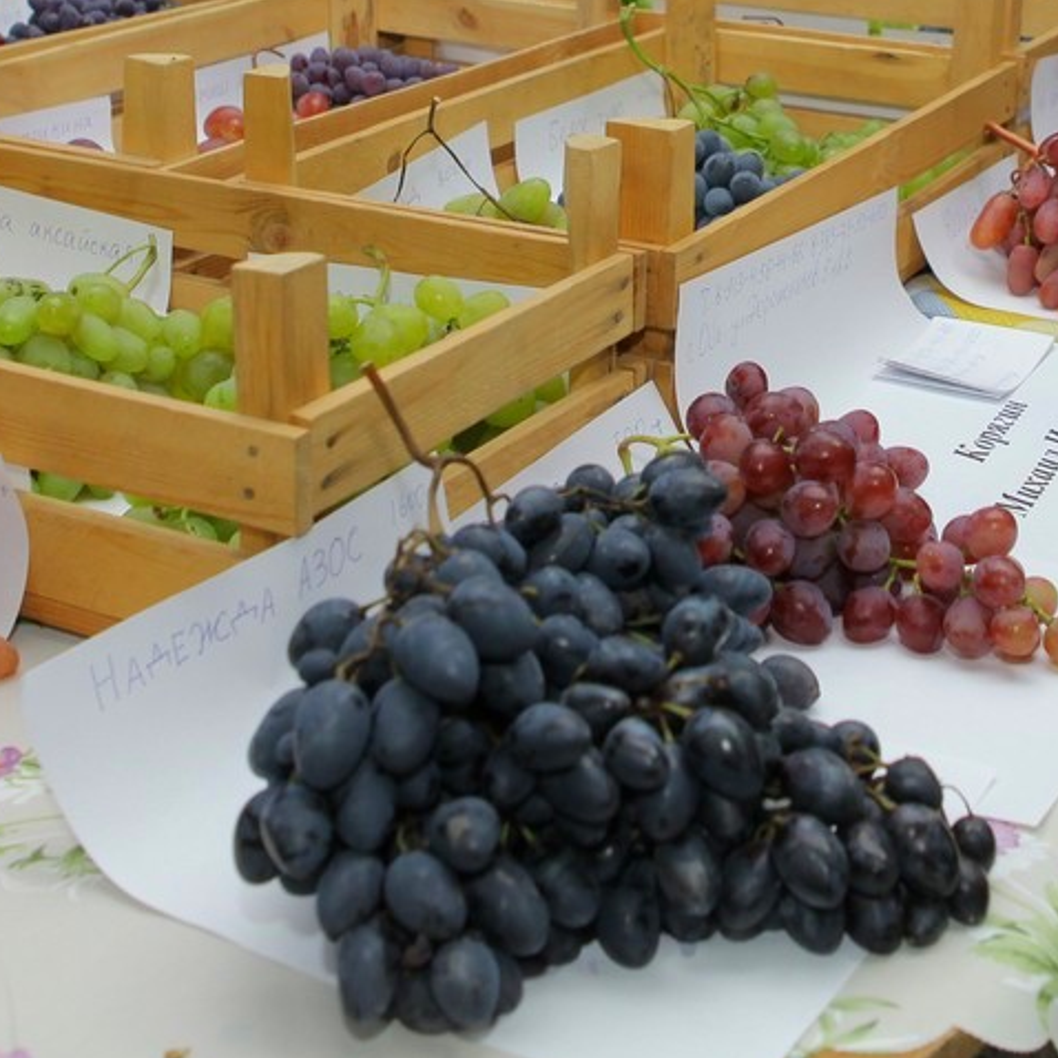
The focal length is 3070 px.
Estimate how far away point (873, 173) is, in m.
1.363
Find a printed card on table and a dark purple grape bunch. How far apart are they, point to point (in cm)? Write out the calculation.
Printed card on table: pixel (986, 441), depth ≈ 118.6 cm
Dark purple grape bunch: pixel (578, 762), depth ≈ 82.4 cm
Difference across the image ≈ 19.7 cm
Depth difference = 118.6 - 82.4 = 36.2 cm
Total distance = √(difference across the image² + depth difference²) = √(19.7² + 36.2²) = 41.2 cm
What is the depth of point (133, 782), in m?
0.911
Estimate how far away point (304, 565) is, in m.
0.967
